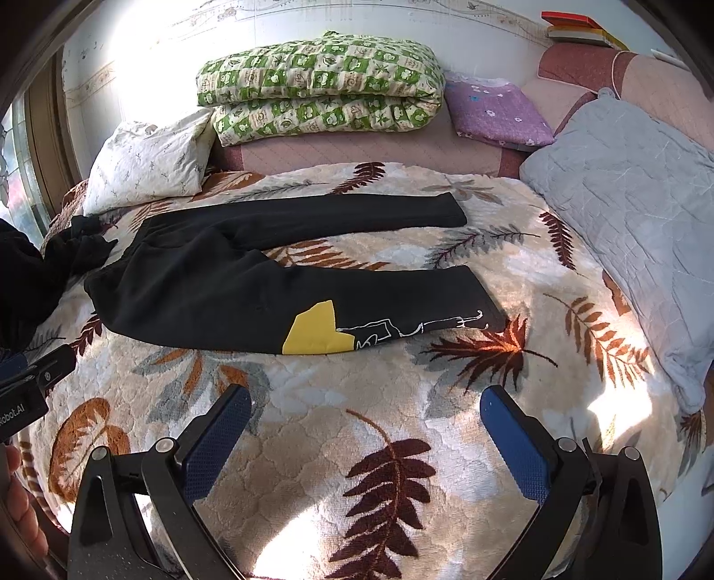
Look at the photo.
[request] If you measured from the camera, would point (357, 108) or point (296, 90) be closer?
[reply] point (296, 90)
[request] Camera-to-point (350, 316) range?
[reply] around 248 mm
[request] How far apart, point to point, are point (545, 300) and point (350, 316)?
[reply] around 231 mm
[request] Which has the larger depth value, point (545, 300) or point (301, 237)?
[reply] point (301, 237)
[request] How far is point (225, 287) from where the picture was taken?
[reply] around 254 mm
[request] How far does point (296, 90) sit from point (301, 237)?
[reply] around 298 mm
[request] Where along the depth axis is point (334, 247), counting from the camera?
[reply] around 335 mm
